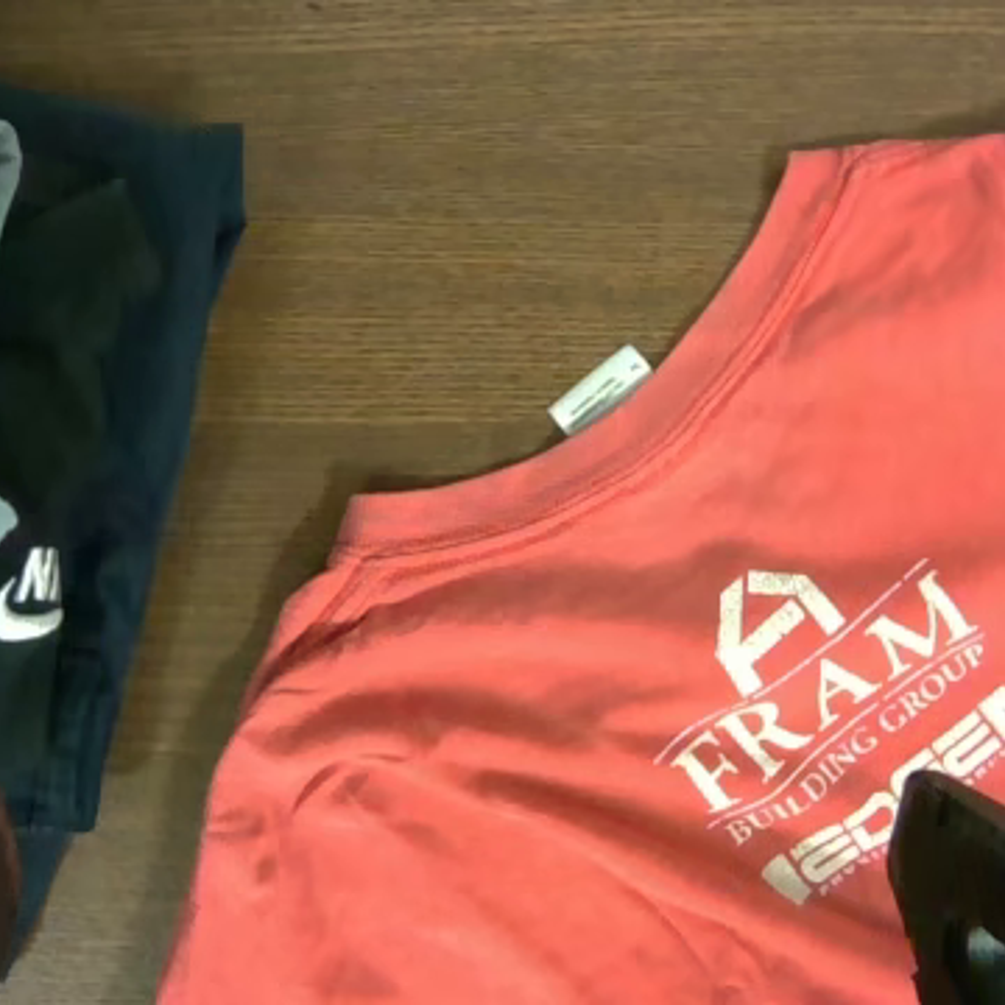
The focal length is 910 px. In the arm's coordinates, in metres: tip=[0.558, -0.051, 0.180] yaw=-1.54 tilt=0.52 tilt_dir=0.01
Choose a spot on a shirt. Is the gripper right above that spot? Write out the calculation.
Shirt: at (939, 540)
Spot straight below the gripper: (449, 650)
Gap right in the image ≈ 0.152 m
Gap up in the image ≈ 0.034 m
Image right, in the arm's axes = (cos(yaw), sin(yaw)) = (cos(-1.54), sin(-1.54)) = (0.031, -1.000)
Image up, in the arm's axes = (-sin(yaw), cos(yaw)) = (1.000, 0.031)
Move = gap right × image right + gap up × image up = 0.152 × (0.031, -1.000) + 0.034 × (1.000, 0.031) = (0.039, -0.151) m
New position = tip + move = (0.558, -0.051) + (0.039, -0.151) = (0.597, -0.202) m
Length of the move = √(0.039² + (-0.151)²) = 0.156 m
Lined up (within 0.02 m)? 0.156 ≥ 0.02, so no
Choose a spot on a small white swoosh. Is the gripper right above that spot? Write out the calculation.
Small white swoosh: at (15, 626)
Spot straight below the gripper: (449, 650)
Gap right in the image ≈ -0.114 m
Gap up in the image ≈ 0.009 m
Image right, in the arm's axes = (cos(yaw), sin(yaw)) = (cos(-1.54), sin(-1.54)) = (0.031, -1.000)
Image up, in the arm's axes = (-sin(yaw), cos(yaw)) = (1.000, 0.031)
Move = gap right × image right + gap up × image up = -0.114 × (0.031, -1.000) + 0.009 × (1.000, 0.031) = (0.005, 0.114) m
New position = tip + move = (0.558, -0.051) + (0.005, 0.114) = (0.563, 0.063) m
Length of the move = √(0.005² + 0.114²) = 0.114 m
Lined up (within 0.02 m)? 0.114 ≥ 0.02, so no
